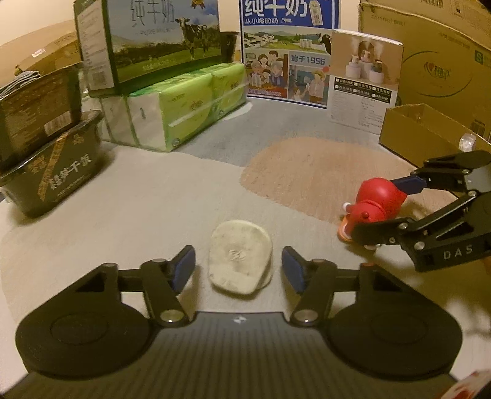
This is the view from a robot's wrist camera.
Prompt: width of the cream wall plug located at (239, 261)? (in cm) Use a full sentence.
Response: Edge to edge, the cream wall plug located at (239, 261) spans 4.3 centimeters.

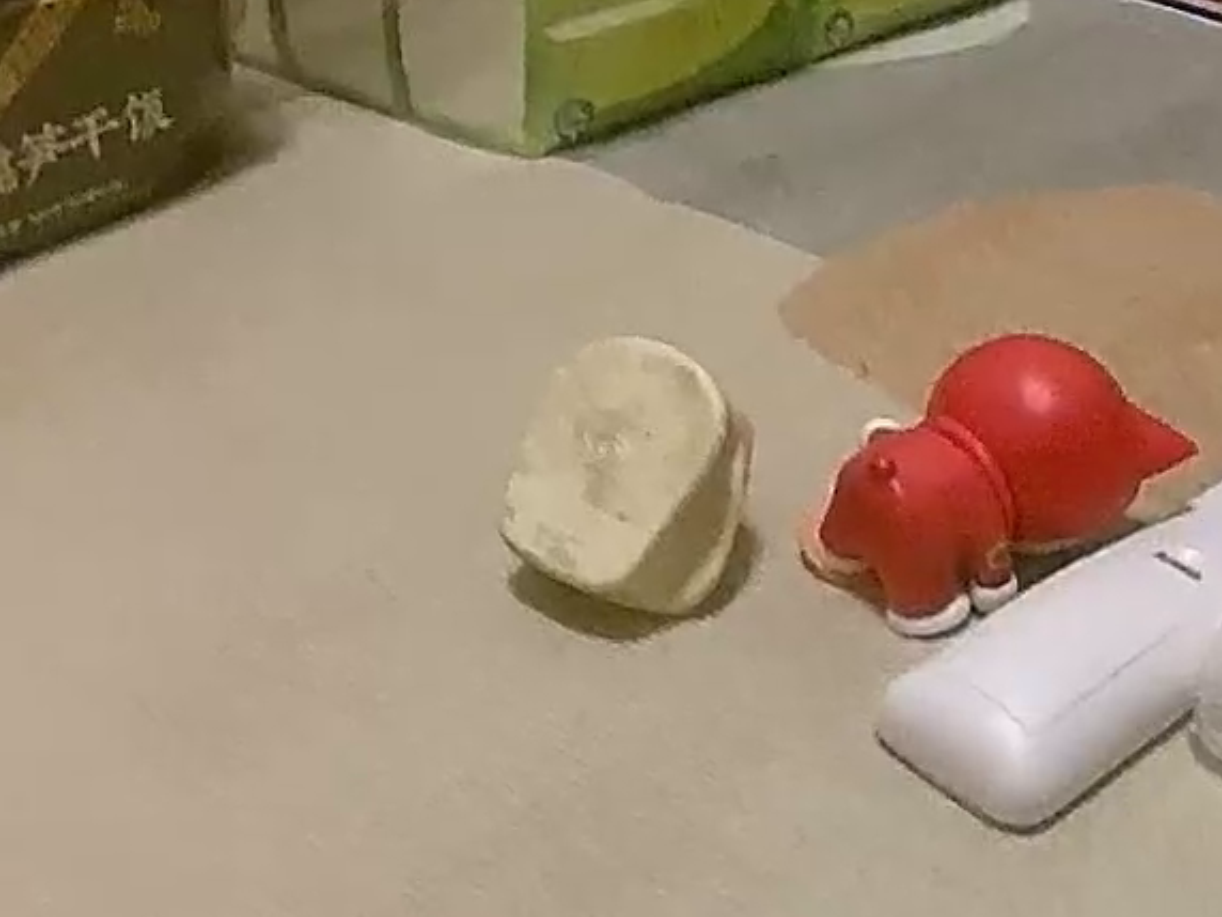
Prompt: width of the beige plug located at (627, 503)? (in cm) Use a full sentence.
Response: Edge to edge, the beige plug located at (627, 503) spans 4.7 centimeters.

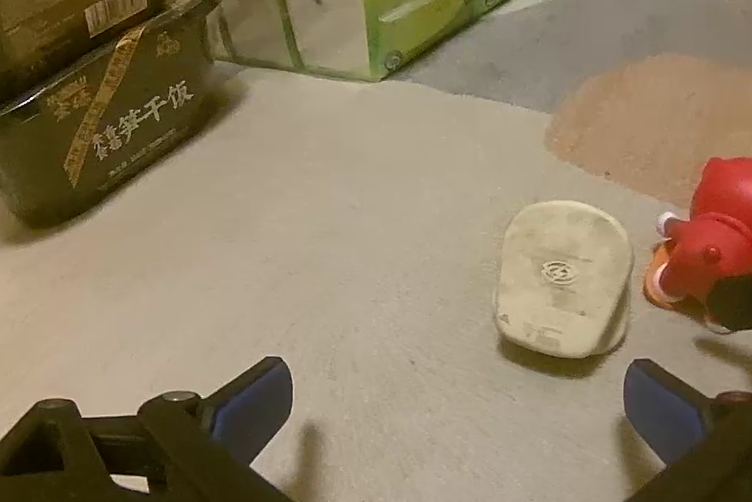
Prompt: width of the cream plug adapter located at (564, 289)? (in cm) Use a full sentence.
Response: Edge to edge, the cream plug adapter located at (564, 289) spans 4.2 centimeters.

